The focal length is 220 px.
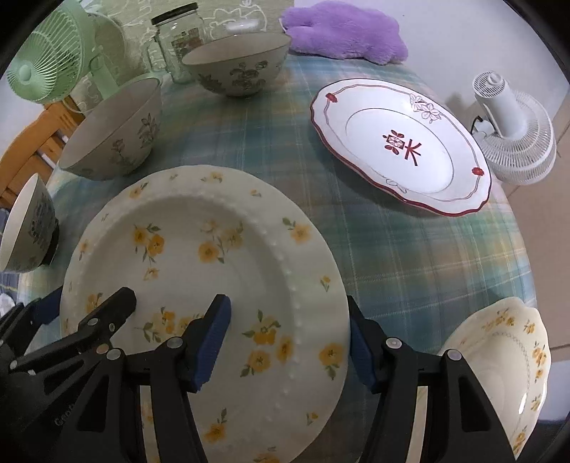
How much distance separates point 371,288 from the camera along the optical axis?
0.425ft

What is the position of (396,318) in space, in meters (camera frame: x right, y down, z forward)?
(0.072, 0.047, 0.121)

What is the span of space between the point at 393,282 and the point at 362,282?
0.074 feet

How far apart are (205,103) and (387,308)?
0.286 m

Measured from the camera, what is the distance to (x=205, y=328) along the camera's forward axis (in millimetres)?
84

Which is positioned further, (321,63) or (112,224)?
(321,63)

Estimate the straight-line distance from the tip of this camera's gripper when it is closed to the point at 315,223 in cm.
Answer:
5.8

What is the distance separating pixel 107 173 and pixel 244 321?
0.174 meters

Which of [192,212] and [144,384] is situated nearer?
[144,384]

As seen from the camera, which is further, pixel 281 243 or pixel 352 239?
pixel 352 239

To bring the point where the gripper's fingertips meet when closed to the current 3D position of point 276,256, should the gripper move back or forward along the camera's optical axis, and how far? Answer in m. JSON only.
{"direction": "back", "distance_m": 0.019}

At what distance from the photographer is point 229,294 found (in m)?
0.122

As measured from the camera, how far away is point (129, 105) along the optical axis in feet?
0.525

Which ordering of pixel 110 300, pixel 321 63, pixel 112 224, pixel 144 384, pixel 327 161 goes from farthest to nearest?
pixel 321 63 > pixel 327 161 > pixel 112 224 > pixel 110 300 > pixel 144 384

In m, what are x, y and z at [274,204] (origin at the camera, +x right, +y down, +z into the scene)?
(-0.005, -0.022, 0.122)

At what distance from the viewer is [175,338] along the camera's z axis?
0.244 feet

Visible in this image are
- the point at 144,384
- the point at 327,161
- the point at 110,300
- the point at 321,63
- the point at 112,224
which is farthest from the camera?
the point at 321,63

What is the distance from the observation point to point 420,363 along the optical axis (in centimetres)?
6.4

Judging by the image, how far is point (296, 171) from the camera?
0.548 feet

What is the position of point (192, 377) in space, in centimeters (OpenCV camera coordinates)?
(-3.1, 4.6, 6.0)

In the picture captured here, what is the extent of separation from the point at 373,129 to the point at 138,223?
8.50 inches

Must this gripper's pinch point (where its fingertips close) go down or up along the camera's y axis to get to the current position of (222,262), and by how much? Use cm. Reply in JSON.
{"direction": "up", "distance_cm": 2.5}

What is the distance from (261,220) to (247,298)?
4.4cm

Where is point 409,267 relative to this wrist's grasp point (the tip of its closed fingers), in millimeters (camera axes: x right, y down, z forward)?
(86, -20, 4)

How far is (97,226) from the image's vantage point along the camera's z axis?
12.1cm

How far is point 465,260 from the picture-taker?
5.14 inches

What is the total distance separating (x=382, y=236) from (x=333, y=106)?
120 millimetres
